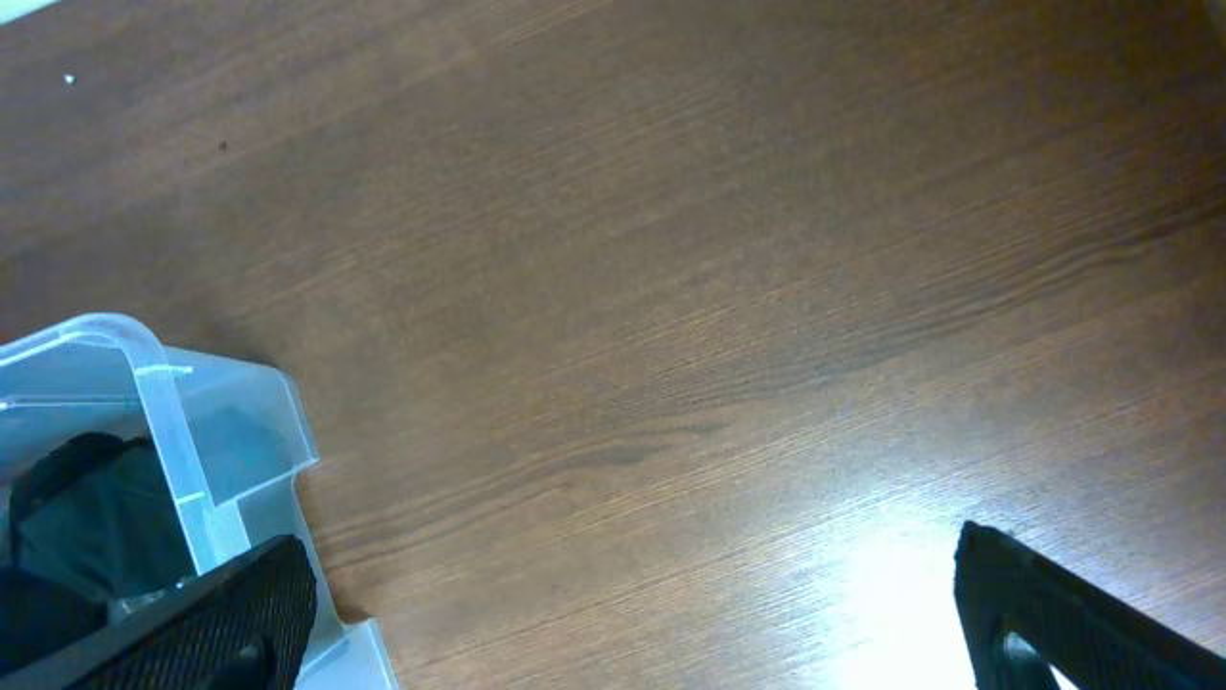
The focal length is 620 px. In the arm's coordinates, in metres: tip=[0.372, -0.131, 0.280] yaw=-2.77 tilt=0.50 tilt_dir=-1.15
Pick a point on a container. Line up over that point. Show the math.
Container: pixel (90, 374)
Going straight down, the gripper lands at: (621, 432)
Offset right in the picture: about -0.253 m
Offset up in the picture: about 0.030 m
Picture right, in the arm's axes = (cos(yaw), sin(yaw)) = (cos(-2.77), sin(-2.77)) = (-0.932, -0.363)
Picture up, in the arm's axes = (-sin(yaw), cos(yaw)) = (0.363, -0.932)
Move = offset right * picture right + offset up * picture up = -0.253 * (-0.932, -0.363) + 0.030 * (0.363, -0.932) = (0.247, 0.064) m
New position = tip + move = (0.372, -0.131) + (0.247, 0.064) = (0.619, -0.067) m
Distance to move = sqrt(0.247^2 + 0.064^2) = 0.255 m
Already lined up (within 0.02 m)? 0.255 >= 0.02, so no
